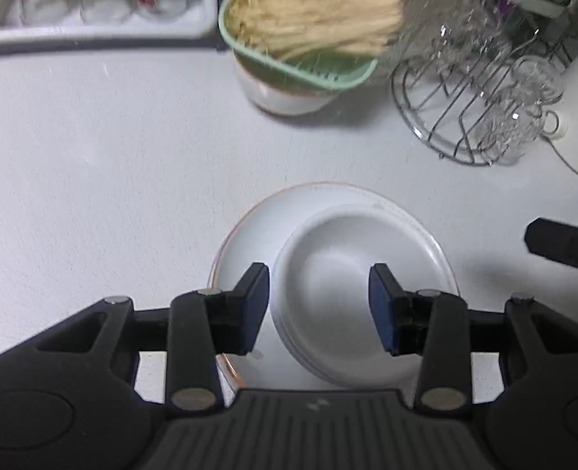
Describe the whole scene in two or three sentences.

A black gripper reaches in from the bottom of the view over white dishes on a pale tabletop, with a rounder, narrower piece sitting on a wider plate. Behind them is a green container holding thin, light-coloured sticks or strands, resting on a white bowl. Clear glassware and a wire rack are at the upper right, and part of a white tray-like object is at the upper left.

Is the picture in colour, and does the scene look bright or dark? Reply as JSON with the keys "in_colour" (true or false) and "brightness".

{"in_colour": true, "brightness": "bright"}

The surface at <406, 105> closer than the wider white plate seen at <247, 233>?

No.

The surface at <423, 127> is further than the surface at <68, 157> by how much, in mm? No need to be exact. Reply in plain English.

The offset in depth of the surface at <423, 127> relative to the surface at <68, 157> is 118 mm.

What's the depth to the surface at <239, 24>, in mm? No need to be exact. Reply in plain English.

The depth of the surface at <239, 24> is 318 mm.

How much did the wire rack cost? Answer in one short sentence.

I can't tell its price from a photo.

